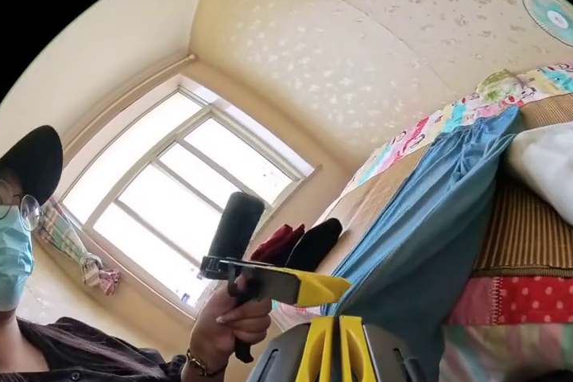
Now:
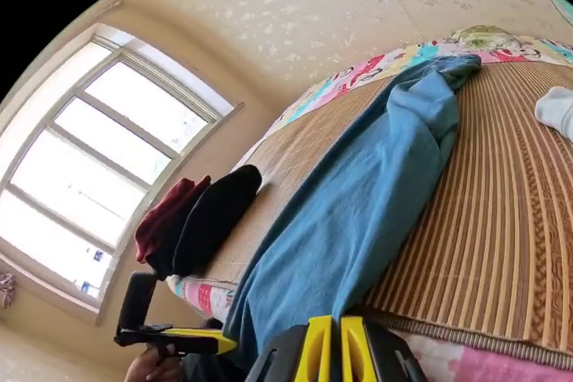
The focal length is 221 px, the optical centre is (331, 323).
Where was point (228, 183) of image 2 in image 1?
[318, 230]
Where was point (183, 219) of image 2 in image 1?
[285, 252]
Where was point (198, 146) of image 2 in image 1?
[287, 200]
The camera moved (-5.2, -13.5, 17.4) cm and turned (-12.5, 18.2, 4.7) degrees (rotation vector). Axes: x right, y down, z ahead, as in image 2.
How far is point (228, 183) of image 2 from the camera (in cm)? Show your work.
Same point in image 1: (318, 230)
Lens distortion: too large to triangulate
Estimated depth ≈ 37.1 cm
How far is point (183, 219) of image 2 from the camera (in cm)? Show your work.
Same point in image 1: (285, 252)
Lens distortion: too large to triangulate
Estimated depth ≈ 46.2 cm
